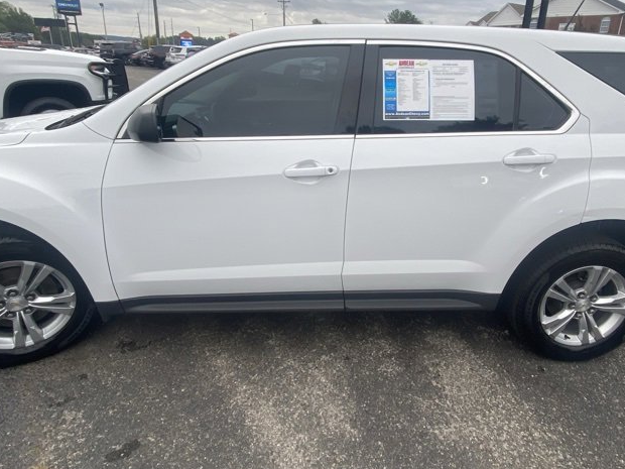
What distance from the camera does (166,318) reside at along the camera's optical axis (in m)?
3.07

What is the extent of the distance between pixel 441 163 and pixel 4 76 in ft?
20.5

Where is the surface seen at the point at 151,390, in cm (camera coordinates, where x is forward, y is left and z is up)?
(247, 79, -77)

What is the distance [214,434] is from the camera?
2.20 metres

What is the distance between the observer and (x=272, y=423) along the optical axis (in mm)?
2255

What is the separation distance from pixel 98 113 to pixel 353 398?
1.89 metres

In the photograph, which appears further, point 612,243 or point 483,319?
point 483,319

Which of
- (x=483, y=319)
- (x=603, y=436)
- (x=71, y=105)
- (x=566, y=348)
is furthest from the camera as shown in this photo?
(x=71, y=105)

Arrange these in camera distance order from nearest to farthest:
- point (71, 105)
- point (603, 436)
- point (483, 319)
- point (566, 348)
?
point (603, 436), point (566, 348), point (483, 319), point (71, 105)

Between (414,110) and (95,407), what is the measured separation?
6.88 ft

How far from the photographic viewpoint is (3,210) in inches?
90.9

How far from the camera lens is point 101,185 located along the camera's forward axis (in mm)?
2275

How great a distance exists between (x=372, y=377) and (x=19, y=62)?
6.19m

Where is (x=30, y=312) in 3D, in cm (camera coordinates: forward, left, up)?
(259, 144, -39)

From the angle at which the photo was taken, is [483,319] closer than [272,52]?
No

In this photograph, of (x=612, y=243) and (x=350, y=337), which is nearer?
(x=612, y=243)

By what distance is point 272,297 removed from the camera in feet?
7.99

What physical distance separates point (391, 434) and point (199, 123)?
5.68 feet

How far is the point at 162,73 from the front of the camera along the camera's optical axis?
92.8 inches

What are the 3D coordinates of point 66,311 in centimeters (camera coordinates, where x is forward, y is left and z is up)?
(260, 127, -39)

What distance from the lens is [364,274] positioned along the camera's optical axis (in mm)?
2373

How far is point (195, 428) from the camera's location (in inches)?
88.0

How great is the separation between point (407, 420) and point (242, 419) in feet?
2.56
